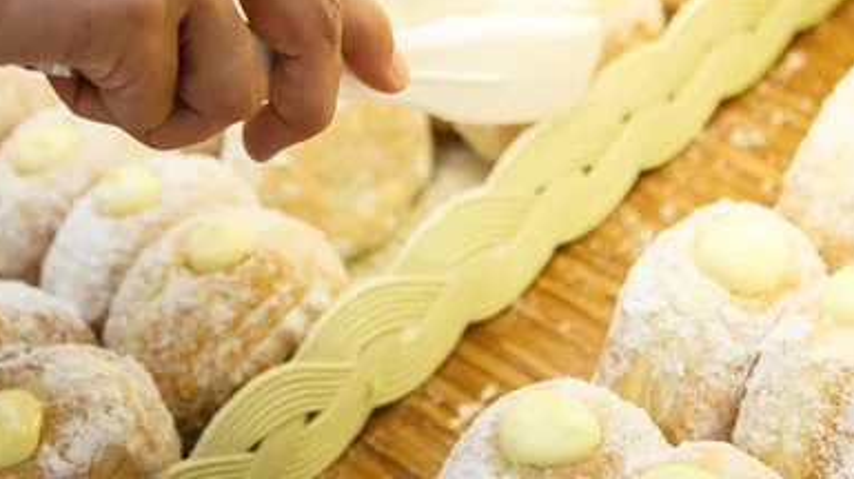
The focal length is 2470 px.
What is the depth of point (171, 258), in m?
0.692
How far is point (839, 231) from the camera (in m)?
0.682
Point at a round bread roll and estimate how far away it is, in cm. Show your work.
Pixel: (222, 304)
Opposite edges: (143, 364), (318, 231)
Apparent size = √((318 - 143)² + (364 - 231)²) = 220 px
Actual size ≈ 6.1 cm
Distance from the camera = focal length · actual size / apparent size = 2470 · 6.1 / 220 = 68.5 cm
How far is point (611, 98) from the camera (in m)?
0.751
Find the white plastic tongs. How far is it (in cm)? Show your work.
Pixel: (469, 49)
Opposite edges: (34, 67), (593, 67)
Apparent size = 593 - 34 = 559 px
Actual size ≈ 15.9 cm
Distance from the camera = focal length · actual size / apparent size = 2470 · 15.9 / 559 = 70.3 cm
